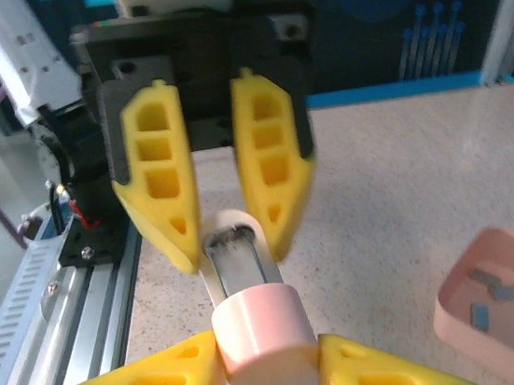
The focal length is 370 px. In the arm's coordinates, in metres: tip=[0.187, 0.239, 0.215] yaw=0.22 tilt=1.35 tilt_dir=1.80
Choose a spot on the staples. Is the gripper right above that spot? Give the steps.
Staples: at (479, 315)
Spot straight below the gripper: (271, 353)
Gap right in the image ≈ 0.177 m
Gap up in the image ≈ 0.145 m
Image right, in the arm's axes = (cos(yaw), sin(yaw)) = (cos(0.22), sin(0.22)) = (0.976, 0.218)
Image up, in the arm's axes = (-sin(yaw), cos(yaw)) = (-0.218, 0.976)
Move = gap right × image right + gap up × image up = 0.177 × (0.976, 0.218) + 0.145 × (-0.218, 0.976) = (0.141, 0.180) m
Goal = tip + move = (0.187, 0.239) + (0.141, 0.180) = (0.328, 0.419) m
Distance to move = √(0.141² + 0.180²) = 0.229 m
Lined up (within 0.02 m)? 0.229 ≥ 0.02, so no
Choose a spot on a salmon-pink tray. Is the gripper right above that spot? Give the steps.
Salmon-pink tray: at (459, 339)
Spot straight below the gripper: (271, 353)
Gap right in the image ≈ 0.143 m
Gap up in the image ≈ 0.113 m
Image right, in the arm's axes = (cos(yaw), sin(yaw)) = (cos(0.22), sin(0.22)) = (0.976, 0.218)
Image up, in the arm's axes = (-sin(yaw), cos(yaw)) = (-0.218, 0.976)
Move = gap right × image right + gap up × image up = 0.143 × (0.976, 0.218) + 0.113 × (-0.218, 0.976) = (0.115, 0.141) m
Goal = tip + move = (0.187, 0.239) + (0.115, 0.141) = (0.302, 0.380) m
Distance to move = √(0.115² + 0.141²) = 0.182 m
Lined up (within 0.02 m)? 0.182 ≥ 0.02, so no
